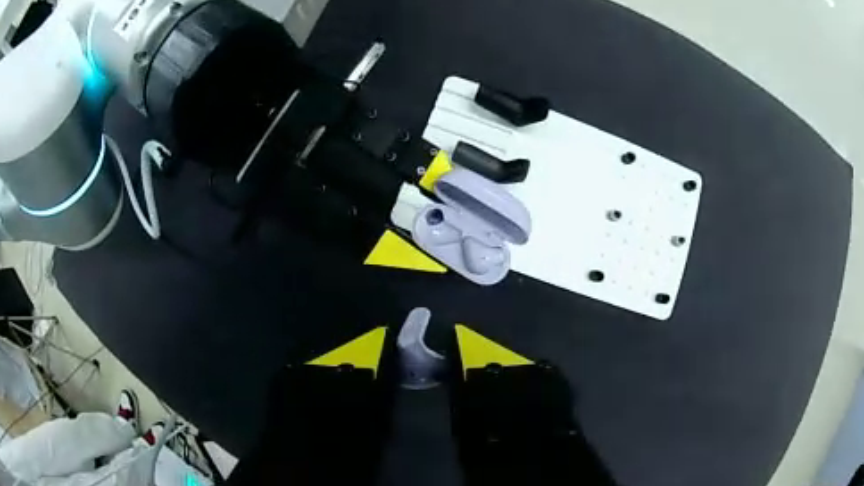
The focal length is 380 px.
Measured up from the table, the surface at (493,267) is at 175 mm.
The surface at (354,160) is 166 mm above the table.
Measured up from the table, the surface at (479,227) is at 174 mm.
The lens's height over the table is 346 mm.
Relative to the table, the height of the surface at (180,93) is 230 mm.
